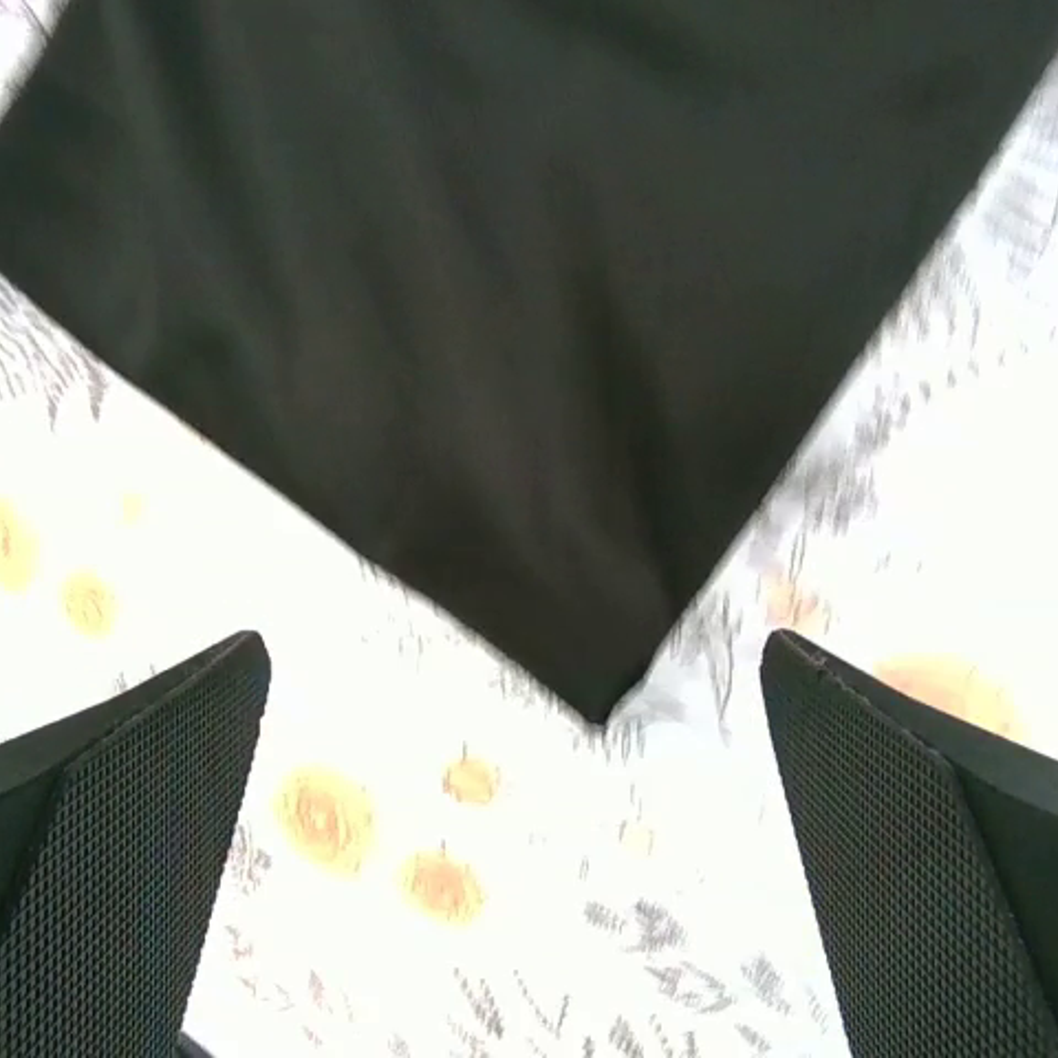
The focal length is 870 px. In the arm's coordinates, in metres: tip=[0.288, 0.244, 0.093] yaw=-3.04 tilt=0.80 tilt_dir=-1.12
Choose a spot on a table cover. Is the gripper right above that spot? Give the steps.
Table cover: pixel (468, 871)
Spot straight below the gripper: (616, 579)
Offset right in the image: about -0.044 m
Offset up in the image: about -0.089 m
Image right, in the arm's axes = (cos(yaw), sin(yaw)) = (cos(-3.04), sin(-3.04)) = (-0.995, -0.101)
Image up, in the arm's axes = (-sin(yaw), cos(yaw)) = (0.101, -0.995)
Move = offset right * image right + offset up * image up = -0.044 * (-0.995, -0.101) + (-0.089) * (0.101, -0.995) = (0.035, 0.093) m
Target = tip + move = (0.288, 0.244) + (0.035, 0.093) = (0.323, 0.337) m
Distance to move = sqrt(0.035^2 + 0.093^2) = 0.099 m
Lined up (within 0.02 m)? 0.099 >= 0.02, so no
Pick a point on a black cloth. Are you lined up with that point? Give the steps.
Black cloth: pixel (516, 276)
Spot straight below the gripper: (616, 579)
Offset right in the image: about -0.026 m
Offset up in the image: about 0.075 m
Image right, in the arm's axes = (cos(yaw), sin(yaw)) = (cos(-3.04), sin(-3.04)) = (-0.995, -0.101)
Image up, in the arm's axes = (-sin(yaw), cos(yaw)) = (0.101, -0.995)
Move = offset right * image right + offset up * image up = -0.026 * (-0.995, -0.101) + 0.075 * (0.101, -0.995) = (0.033, -0.072) m
Target = tip + move = (0.288, 0.244) + (0.033, -0.072) = (0.321, 0.172) m
Distance to move = sqrt(0.033^2 + (-0.072)^2) = 0.079 m
Lined up (within 0.02 m)? 0.079 >= 0.02, so no
